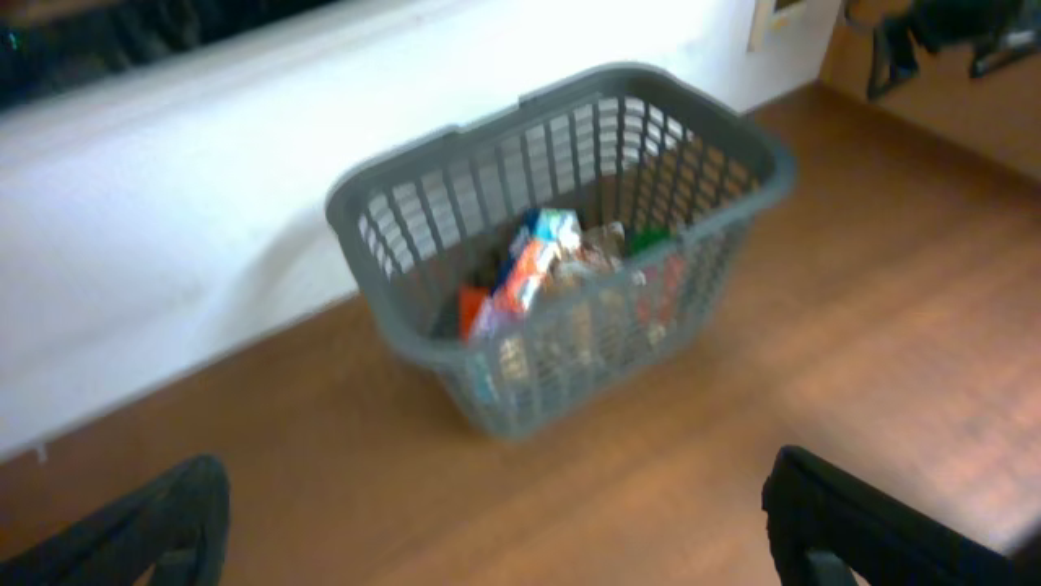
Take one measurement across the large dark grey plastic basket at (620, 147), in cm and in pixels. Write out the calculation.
True size ~ 35.2 cm
Edge pixels: (517, 107), (645, 364)
Apparent size = sqrt((645 - 517)**2 + (364 - 107)**2) = 287 px
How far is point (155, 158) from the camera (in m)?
0.591
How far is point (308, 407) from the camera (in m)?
0.725
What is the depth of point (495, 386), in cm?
50.4
